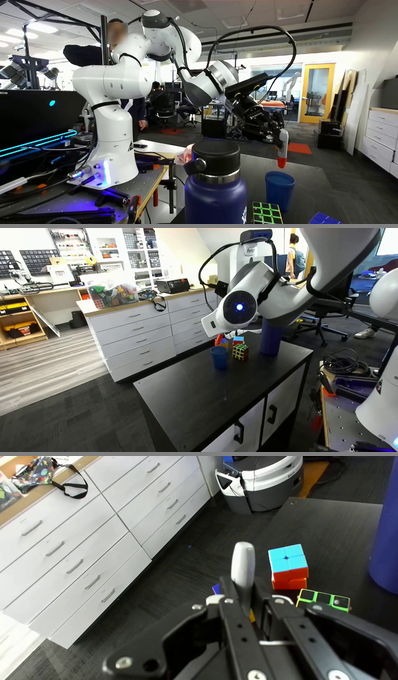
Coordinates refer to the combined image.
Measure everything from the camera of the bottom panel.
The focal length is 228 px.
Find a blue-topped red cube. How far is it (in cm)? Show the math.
Position in the image: (289, 567)
Opposite edges: (286, 546), (291, 589)
Span in the image = √((291 − 286)² + (589 − 546)²) = 43 px
Real span ≈ 7.3 cm
Distance = focal length × real span ÷ span in the image = 228 × 7.3 ÷ 43 = 38.7 cm
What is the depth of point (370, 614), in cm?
31.6
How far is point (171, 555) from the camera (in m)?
2.03
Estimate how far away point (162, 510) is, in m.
1.81
